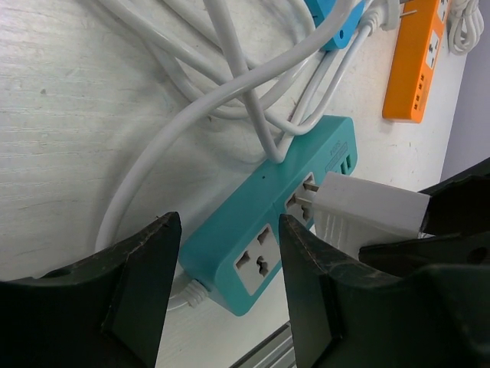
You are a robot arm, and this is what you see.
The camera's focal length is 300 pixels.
Question: To extend this photo's scene beyond the orange power strip at [421, 34], continuing away from the gripper, should I add canvas on the right or left edge?
Answer: right

Question: Is less or more of the white charger block at [357, 212] found on the photo's right half than on its left half?
Answer: more

Question: In the camera image, which one lacks the other on its right side: the white charger block at [357, 212] or the teal power strip at [232, 254]?
Answer: the white charger block

Question: If the image were spun a whole turn in its own plane, would the orange power strip at [421, 34] lie to the left or right of the teal power strip at [232, 254]?
Answer: right

